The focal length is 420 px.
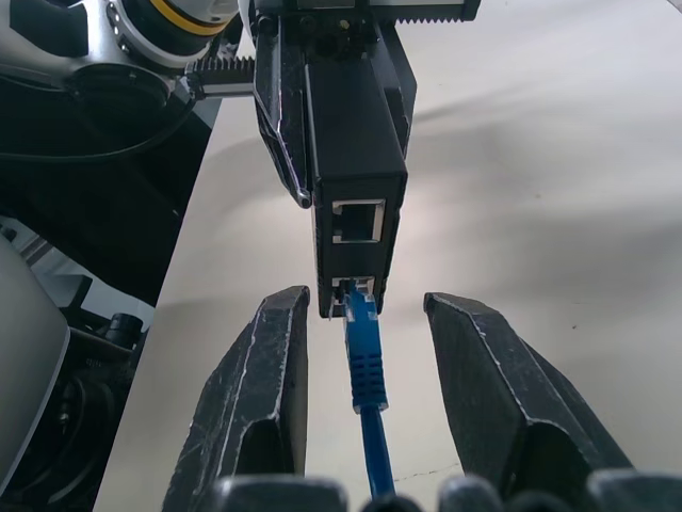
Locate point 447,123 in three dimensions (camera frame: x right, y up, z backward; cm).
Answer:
(8.0, 9.5, -30.2)

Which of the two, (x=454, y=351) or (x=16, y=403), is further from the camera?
(x=16, y=403)

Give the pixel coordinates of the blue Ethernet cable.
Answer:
(364, 368)

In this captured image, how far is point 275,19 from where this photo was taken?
12.3 cm

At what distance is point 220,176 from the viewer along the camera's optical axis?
36.7cm

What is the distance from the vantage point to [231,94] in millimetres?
145

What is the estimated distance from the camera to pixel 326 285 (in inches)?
4.46

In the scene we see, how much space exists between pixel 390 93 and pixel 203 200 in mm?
273

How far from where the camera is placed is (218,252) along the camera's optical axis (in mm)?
309

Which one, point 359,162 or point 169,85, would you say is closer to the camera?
point 359,162

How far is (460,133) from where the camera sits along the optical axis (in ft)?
0.957

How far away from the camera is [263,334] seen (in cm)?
7.1

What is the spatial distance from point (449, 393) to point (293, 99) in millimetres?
80

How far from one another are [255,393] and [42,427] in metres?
0.295

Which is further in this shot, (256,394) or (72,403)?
(72,403)

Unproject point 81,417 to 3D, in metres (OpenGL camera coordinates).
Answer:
(-0.176, -0.112, -0.287)

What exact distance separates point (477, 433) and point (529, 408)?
0.049ft

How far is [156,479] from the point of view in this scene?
0.233 meters
